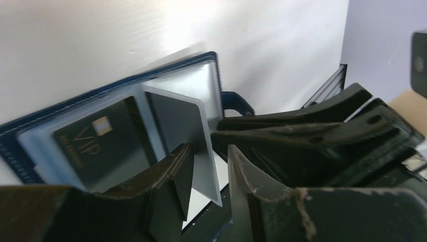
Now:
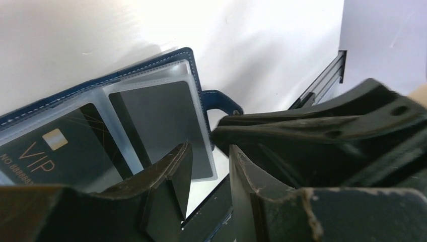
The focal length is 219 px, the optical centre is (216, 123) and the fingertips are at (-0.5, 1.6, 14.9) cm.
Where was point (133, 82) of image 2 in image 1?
[166, 80]
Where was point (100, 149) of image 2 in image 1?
[136, 138]
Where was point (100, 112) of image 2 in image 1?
[139, 105]
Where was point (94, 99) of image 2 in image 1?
[135, 92]
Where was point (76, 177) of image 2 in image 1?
[115, 162]
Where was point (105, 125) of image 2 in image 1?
[141, 117]
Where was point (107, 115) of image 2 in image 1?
[143, 108]
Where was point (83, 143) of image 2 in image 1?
[123, 131]
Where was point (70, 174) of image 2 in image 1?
[110, 159]
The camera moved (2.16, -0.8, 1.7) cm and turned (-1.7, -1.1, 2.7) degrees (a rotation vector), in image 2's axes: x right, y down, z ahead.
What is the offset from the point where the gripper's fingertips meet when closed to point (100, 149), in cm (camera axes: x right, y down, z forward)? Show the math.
Match in image 1: (136, 138)
Lens distortion: small
With the camera's turn undone = (136, 138) rotated by (1.7, 1.1, -2.7) degrees = (142, 135)
Parallax in x = 142 − 100 = 42 px
Pixels from centre = 142 − 216 = -74 px
Depth = (focal length × move right − pixels from centre × move ahead) / parallax = (219 × 2.16 − (-74) × 1.7) / 42 = (473.04 − (-125.8)) / 42 = 598.84 / 42 = 14.3 cm
Right of the camera = (x − centre x) × depth / focal length = (100 − 216) × 14.3 / 219 = -7.6 cm
Down from the camera = (y − centre y) × depth / focal length = (149 − 123) × 14.3 / 219 = 1.7 cm
From the fingertips = (right, down, depth) − fingertips = (-7.6, 1.7, 14.3) − (-0.5, 1.6, 14.9) = (-7.1, 0.1, -0.6) cm
Is that point where the fingertips would close? no
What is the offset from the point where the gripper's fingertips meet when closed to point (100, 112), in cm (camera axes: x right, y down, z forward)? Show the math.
Match in image 1: (139, 105)
Lens distortion: small
With the camera's turn undone = (139, 105) rotated by (1.7, 1.1, -2.7) degrees = (143, 102)
Parallax in x = 143 − 100 = 43 px
Pixels from centre = 143 − 216 = -73 px
Depth = (focal length × move right − pixels from centre × move ahead) / parallax = (219 × 2.16 − (-73) × 1.7) / 43 = (473.04 − (-124.1)) / 43 = 597.14 / 43 = 13.9 cm
Right of the camera = (x − centre x) × depth / focal length = (100 − 216) × 13.9 / 219 = -7.4 cm
Down from the camera = (y − centre y) × depth / focal length = (112 − 123) × 13.9 / 219 = -0.7 cm
From the fingertips = (right, down, depth) − fingertips = (-7.4, -0.7, 13.9) − (-0.5, 1.6, 14.9) = (-6.9, -2.3, -1.0) cm
Is that point where the fingertips would close? no
